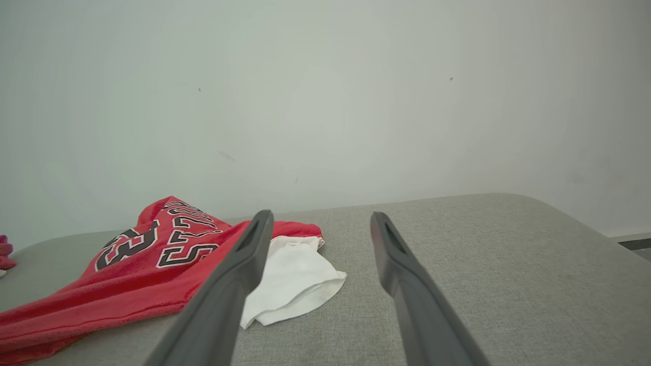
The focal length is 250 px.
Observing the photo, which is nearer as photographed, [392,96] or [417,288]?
[417,288]

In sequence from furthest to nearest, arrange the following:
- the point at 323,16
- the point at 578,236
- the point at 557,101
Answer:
the point at 557,101, the point at 323,16, the point at 578,236

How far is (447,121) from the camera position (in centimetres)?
55.9

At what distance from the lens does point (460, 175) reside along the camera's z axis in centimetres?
61.0

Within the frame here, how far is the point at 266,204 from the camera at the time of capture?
2.119 feet

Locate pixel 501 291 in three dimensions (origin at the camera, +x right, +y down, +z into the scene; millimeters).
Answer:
(169, 103, 232)

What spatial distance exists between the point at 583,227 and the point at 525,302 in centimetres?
21.0

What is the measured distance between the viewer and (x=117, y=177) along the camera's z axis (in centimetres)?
62.4

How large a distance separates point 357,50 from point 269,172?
0.335 m

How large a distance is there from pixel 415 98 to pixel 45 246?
2.582ft

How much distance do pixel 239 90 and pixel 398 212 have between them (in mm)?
417

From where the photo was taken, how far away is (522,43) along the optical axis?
1.625 feet

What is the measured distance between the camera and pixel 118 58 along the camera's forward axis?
51.5 cm

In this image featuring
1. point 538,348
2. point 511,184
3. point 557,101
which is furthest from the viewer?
point 511,184

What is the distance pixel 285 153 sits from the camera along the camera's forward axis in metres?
0.593

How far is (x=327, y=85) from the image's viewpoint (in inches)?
20.95

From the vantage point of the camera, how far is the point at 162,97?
547 mm

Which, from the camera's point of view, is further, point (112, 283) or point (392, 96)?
point (392, 96)

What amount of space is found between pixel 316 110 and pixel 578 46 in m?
0.573

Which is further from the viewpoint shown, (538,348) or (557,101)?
(557,101)

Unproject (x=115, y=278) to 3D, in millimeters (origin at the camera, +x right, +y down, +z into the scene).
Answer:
(-217, 99, 252)

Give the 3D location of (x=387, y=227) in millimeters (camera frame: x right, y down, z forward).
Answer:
(25, 18, 97)

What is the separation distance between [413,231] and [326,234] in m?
0.119
